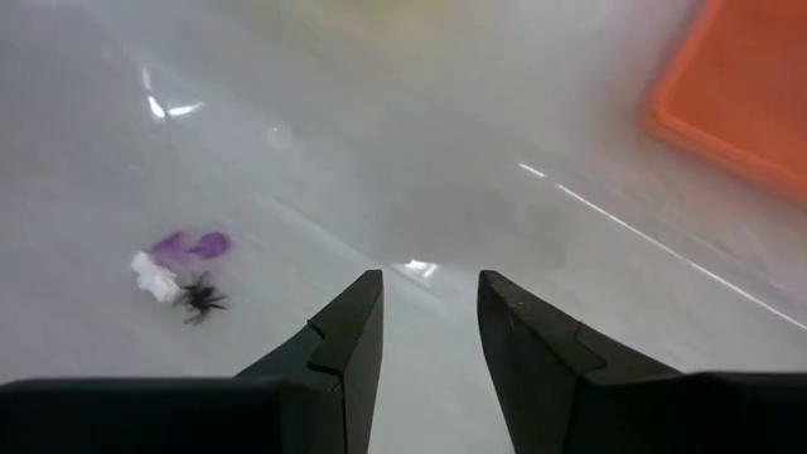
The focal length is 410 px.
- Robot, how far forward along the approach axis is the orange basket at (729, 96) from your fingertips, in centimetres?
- 10.7 centimetres from the fingertips.
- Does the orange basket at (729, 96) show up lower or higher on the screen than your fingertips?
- The orange basket at (729, 96) is higher in the picture.
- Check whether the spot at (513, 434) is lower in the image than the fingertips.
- Yes.
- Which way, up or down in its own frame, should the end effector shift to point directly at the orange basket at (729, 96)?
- It's up.
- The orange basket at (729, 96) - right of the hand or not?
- yes
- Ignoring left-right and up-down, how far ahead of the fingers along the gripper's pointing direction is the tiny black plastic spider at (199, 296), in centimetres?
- Around 11.7 centimetres to go.
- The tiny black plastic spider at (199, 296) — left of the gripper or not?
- yes
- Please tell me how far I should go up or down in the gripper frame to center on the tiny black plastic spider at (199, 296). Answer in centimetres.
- You'd move 7.0 centimetres down.
